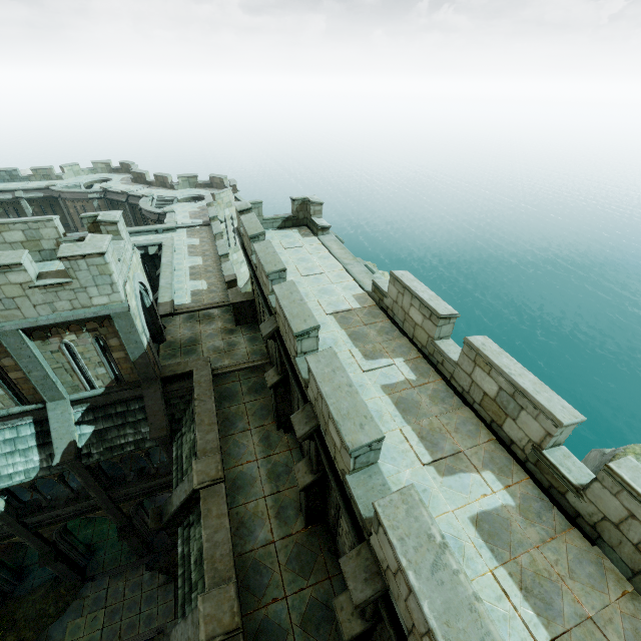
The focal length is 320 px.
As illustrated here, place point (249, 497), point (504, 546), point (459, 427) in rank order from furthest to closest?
1. point (249, 497)
2. point (459, 427)
3. point (504, 546)

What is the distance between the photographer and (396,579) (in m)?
4.11

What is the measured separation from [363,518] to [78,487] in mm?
15240

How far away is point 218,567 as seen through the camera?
26.5ft

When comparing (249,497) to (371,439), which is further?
(249,497)

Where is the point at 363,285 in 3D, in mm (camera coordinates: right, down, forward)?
(1508, -1224, 11352)

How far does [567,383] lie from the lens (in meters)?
50.5

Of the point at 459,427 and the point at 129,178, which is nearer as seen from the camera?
the point at 459,427

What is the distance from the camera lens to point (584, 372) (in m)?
51.0

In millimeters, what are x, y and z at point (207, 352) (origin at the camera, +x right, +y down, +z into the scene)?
(-5394, 1510, 15344)

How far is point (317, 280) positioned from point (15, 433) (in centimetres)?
1273

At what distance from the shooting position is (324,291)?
11086 mm

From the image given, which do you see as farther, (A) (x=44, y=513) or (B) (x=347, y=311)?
(A) (x=44, y=513)

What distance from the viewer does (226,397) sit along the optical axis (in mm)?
13273

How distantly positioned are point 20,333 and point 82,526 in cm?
1466

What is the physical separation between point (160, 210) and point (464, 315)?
48373mm

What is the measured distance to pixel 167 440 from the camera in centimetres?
1330

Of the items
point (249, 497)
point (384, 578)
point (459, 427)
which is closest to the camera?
point (384, 578)

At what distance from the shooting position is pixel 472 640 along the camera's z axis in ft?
10.5

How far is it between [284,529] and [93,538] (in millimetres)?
15642

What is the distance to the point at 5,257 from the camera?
361 inches

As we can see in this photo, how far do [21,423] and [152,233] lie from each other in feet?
63.1

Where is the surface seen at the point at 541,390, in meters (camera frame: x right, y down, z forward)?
(4.06, 1.28, 5.89)
